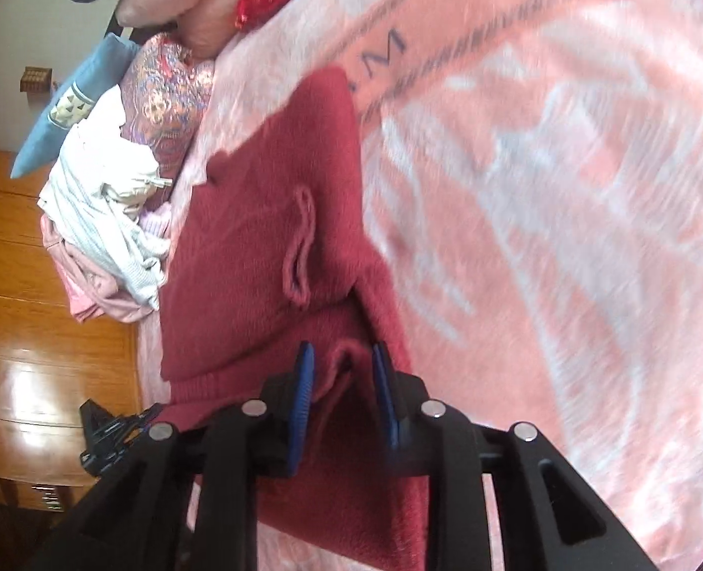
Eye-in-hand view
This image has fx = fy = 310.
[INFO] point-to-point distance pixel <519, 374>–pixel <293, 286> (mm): 128
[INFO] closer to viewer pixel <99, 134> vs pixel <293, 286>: pixel <293, 286>
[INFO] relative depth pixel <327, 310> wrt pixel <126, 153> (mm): -226
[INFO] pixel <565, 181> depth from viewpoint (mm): 104
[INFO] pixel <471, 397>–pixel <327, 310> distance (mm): 98
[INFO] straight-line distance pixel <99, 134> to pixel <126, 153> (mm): 97
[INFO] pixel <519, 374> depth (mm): 113
